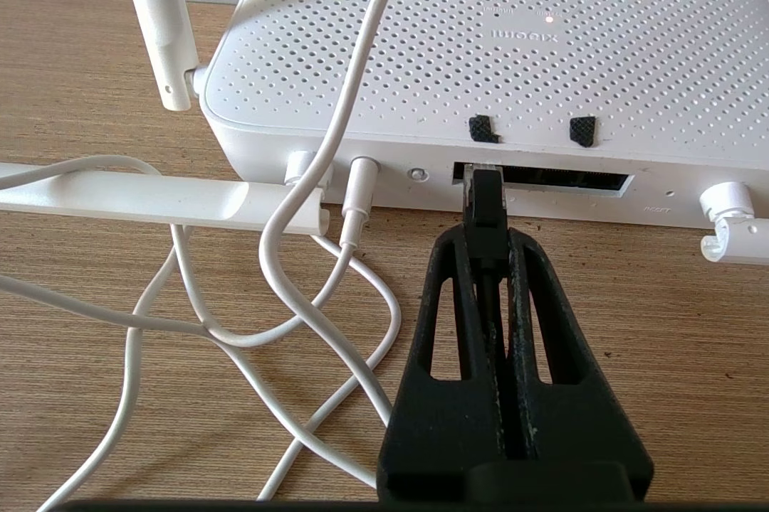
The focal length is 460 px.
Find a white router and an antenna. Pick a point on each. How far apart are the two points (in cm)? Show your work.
White router: pixel (640, 105), depth: about 14.5 cm
Antenna: pixel (171, 61), depth: about 14.8 cm
Offset across the image: about 15.1 cm
Depth offset = 14.8 - 14.5 = 0.3 cm
Distance = sqrt(offset across the image^2 + depth offset^2) = sqrt(15.1^2 + 0.3^2) = 15.1 cm
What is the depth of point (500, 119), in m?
0.140
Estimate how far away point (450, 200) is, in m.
0.156
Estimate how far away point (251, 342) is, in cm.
13.0
